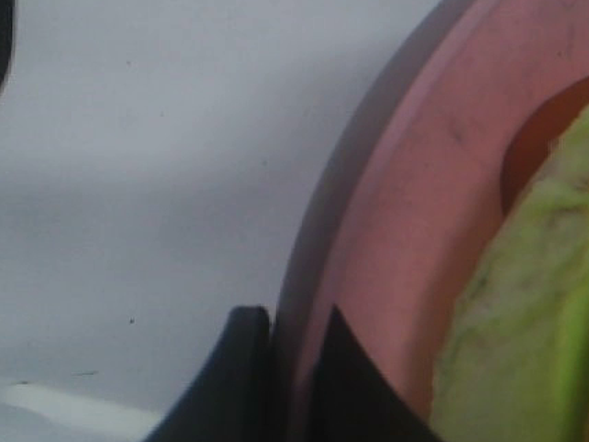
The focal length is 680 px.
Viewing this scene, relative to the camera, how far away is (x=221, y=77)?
0.25 meters

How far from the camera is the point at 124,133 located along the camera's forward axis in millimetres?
243

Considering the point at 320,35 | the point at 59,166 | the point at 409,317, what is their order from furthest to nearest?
the point at 320,35
the point at 59,166
the point at 409,317

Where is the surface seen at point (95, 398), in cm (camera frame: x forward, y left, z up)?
(26.8, 7.6, -6.8)

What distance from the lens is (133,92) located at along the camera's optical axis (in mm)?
240

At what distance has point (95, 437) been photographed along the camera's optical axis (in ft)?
0.89

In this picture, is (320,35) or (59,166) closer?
(59,166)

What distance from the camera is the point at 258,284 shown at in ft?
0.92

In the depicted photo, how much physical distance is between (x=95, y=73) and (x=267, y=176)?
7.6 cm

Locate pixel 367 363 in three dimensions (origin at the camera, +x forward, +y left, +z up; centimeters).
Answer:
(9.7, -1.0, -2.0)

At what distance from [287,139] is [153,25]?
67mm

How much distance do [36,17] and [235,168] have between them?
0.09m

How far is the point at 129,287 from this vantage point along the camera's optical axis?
0.26 meters

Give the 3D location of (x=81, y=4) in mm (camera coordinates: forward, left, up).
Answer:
(225, 71, 73)

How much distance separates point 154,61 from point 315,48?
0.06 m

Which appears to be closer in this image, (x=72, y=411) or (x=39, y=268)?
(x=39, y=268)

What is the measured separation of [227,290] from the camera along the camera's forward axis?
27.6cm

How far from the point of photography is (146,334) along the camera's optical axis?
0.879ft

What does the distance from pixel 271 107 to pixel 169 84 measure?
0.132ft

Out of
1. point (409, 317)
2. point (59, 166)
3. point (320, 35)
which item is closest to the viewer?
point (409, 317)

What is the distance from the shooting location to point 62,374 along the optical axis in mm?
260

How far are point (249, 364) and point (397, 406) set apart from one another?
0.02 m
